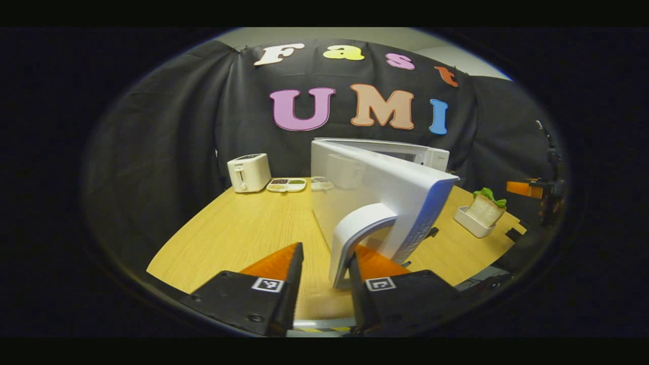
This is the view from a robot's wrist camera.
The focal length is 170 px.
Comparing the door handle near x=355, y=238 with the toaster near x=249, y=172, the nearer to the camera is the door handle.
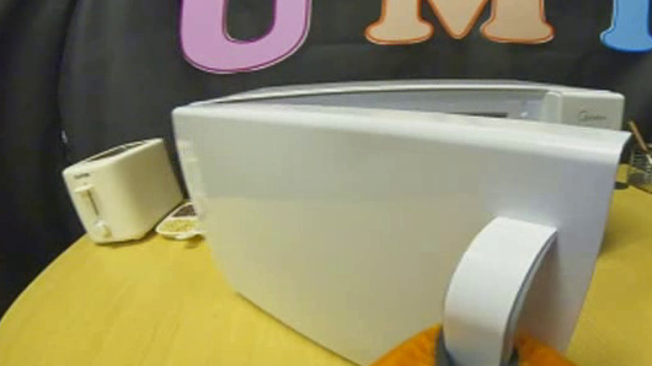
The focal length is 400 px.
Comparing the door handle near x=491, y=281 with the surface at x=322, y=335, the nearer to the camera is the door handle near x=491, y=281.
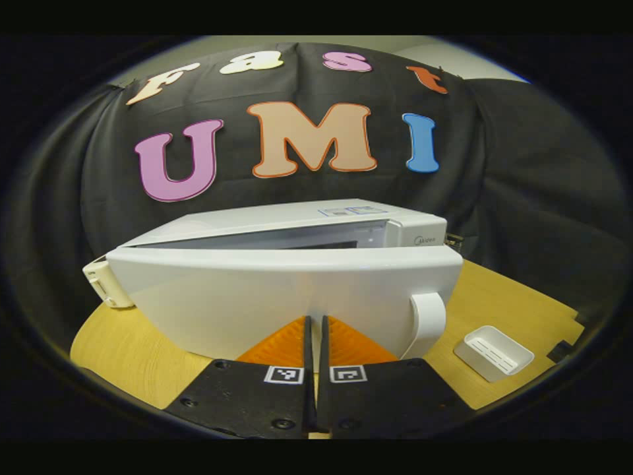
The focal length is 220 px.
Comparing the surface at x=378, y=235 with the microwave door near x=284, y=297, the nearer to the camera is the microwave door near x=284, y=297.
